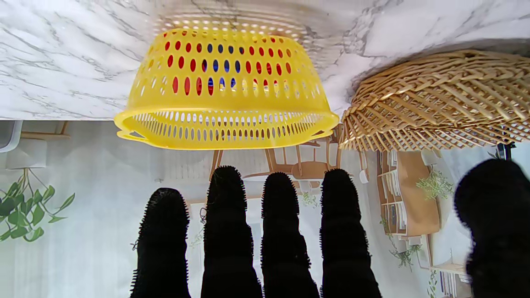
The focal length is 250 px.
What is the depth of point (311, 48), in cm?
22.0
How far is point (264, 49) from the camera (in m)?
0.179
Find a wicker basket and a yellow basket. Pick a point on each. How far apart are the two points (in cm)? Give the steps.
Wicker basket: pixel (461, 99), depth ≈ 21.5 cm
Yellow basket: pixel (227, 92), depth ≈ 15.4 cm
Difference across the image ≈ 18.8 cm
Depth difference = 21.5 − 15.4 = 6.1 cm
Distance = √(difference across the image² + depth difference²) = √(18.8² + 6.1²) = 19.8 cm
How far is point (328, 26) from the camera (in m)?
0.189
